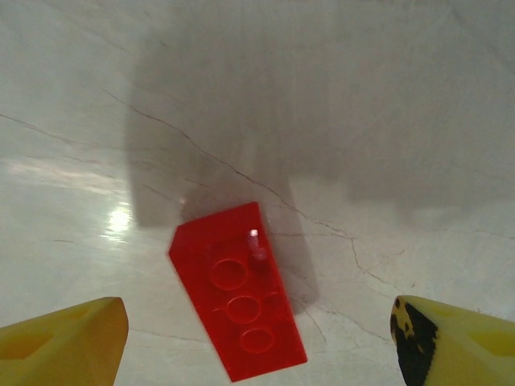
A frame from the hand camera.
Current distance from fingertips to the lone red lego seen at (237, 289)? 17 mm
